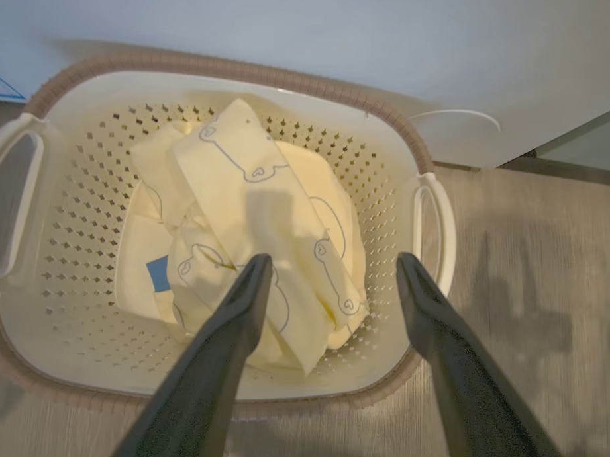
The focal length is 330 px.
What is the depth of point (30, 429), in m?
0.293
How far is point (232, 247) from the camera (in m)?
0.239
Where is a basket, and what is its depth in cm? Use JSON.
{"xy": [73, 336], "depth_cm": 23.0}
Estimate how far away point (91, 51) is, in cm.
24.0
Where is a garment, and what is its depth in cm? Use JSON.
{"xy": [250, 197], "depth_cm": 24.7}
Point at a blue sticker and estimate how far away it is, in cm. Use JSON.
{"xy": [155, 265], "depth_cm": 31.6}
